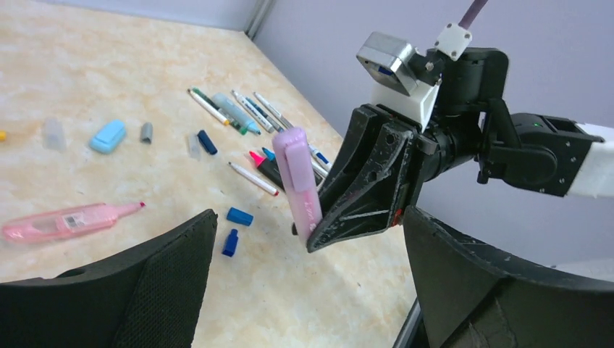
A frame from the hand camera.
[request] Estimate depth: point (477, 291). Use centimetres. Leave out the unit.
[reply] 8.3
[request] Estimate depth: point (477, 222). Use centimetres. Leave out the unit.
[reply] 68.4
[request] Estimate depth: point (176, 129). Use centimetres. Leave out the unit.
[reply] 45.1
[request] Estimate depth: point (74, 22). Use centimetres. Leave out the unit.
[reply] 47.7
[request] Estimate depth: point (528, 233). Use centimetres. Leave out the unit.
[reply] 63.4
